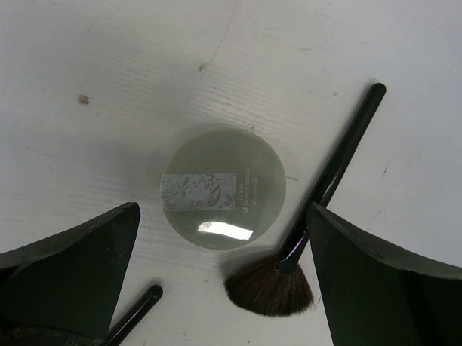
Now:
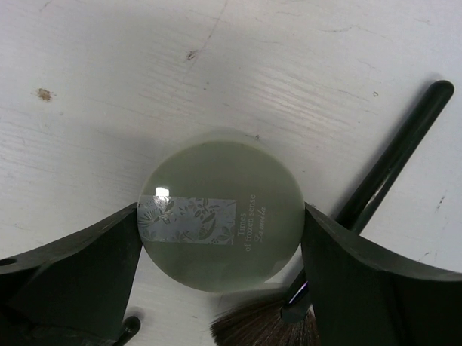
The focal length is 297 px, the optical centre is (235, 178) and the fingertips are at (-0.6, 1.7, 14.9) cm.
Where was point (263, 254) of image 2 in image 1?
[257, 215]
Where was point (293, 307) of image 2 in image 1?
[285, 262]
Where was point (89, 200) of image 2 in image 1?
[119, 186]
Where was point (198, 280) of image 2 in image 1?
[209, 240]
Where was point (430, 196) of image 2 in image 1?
[377, 167]
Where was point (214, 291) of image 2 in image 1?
[223, 249]
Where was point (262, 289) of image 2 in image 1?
[260, 250]
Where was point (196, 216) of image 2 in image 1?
[206, 188]
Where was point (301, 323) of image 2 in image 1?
[292, 274]
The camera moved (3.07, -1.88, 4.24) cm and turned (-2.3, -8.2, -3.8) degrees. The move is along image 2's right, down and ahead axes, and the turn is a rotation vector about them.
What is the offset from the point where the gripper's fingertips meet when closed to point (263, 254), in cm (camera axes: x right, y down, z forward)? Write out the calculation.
In image 1: (257, 215)
Lens distortion: small
Corrected for the turn = (257, 215) rotated by (2.3, 8.2, 3.8) degrees = (298, 206)
Shift in y = 206 - 254 = -48 px
Pixels from centre = 206 - 178 = 28 px
Depth = (focal length × move down - pixels from centre × move ahead) / shift = (297 × (-1.88) - 28 × 4.24) / (-48) = (-558.36 - 118.72) / (-48) = -677.08 / (-48) = 14.1 cm
Right of the camera = (x - centre x) × depth / focal length = (263 - 235) × 14.1 / 297 = 1.3 cm
Down from the camera = (y - centre y) × depth / focal length = (254 - 178) × 14.1 / 297 = 3.6 cm
Offset = (right, down, depth) - fingertips = (1.3, 3.6, 14.1) - (-0.6, 1.7, 14.9) = (1.9, 1.9, -0.8) cm
If I closed now, would that point be between the fingertips? yes
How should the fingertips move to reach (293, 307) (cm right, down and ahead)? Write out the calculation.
In image 1: (285, 262)
Lens distortion: small
Corrected for the turn = (285, 262) rotated by (2.3, 8.2, 3.8) degrees = (324, 256)
Shift in y = 256 - 307 = -51 px
Pixels from centre = 256 - 178 = 78 px
Depth = (focal length × move down - pixels from centre × move ahead) / shift = (297 × (-1.88) - 78 × 4.24) / (-51) = (-558.36 - 330.72) / (-51) = -889.08 / (-51) = 17.4 cm
Right of the camera = (x - centre x) × depth / focal length = (293 - 235) × 17.4 / 297 = 3.4 cm
Down from the camera = (y - centre y) × depth / focal length = (307 - 178) × 17.4 / 297 = 7.6 cm
Offset = (right, down, depth) - fingertips = (3.4, 7.6, 17.4) - (-0.6, 1.7, 14.9) = (4.0, 5.9, 2.5) cm
If I closed now, would that point be between the fingertips? no
